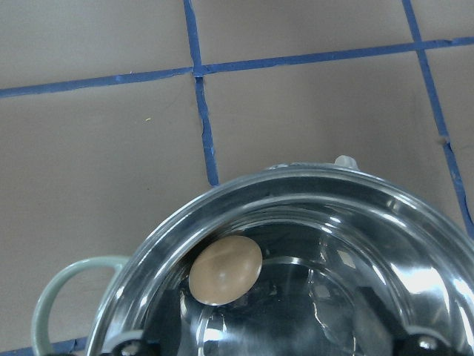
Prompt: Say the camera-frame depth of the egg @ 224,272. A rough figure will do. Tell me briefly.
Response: From the lens, the egg @ 224,272 is about 24 cm away.

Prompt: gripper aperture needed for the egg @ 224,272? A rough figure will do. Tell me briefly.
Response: The breadth of the egg @ 224,272 is about 6 cm.

